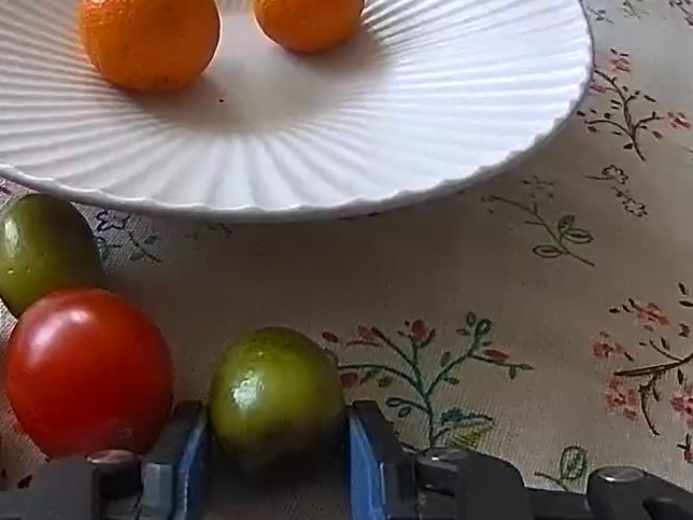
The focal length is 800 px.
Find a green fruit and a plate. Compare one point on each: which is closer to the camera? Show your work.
Green fruit: pixel (274, 396), depth: about 13.7 cm
Plate: pixel (444, 141), depth: about 19.4 cm
Compare the depths: 13.7 < 19.4
Closer to the camera: green fruit
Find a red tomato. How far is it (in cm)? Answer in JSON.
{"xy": [89, 369], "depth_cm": 14.6}
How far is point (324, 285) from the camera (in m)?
0.20
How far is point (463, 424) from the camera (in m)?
0.17
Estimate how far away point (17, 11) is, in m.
0.24
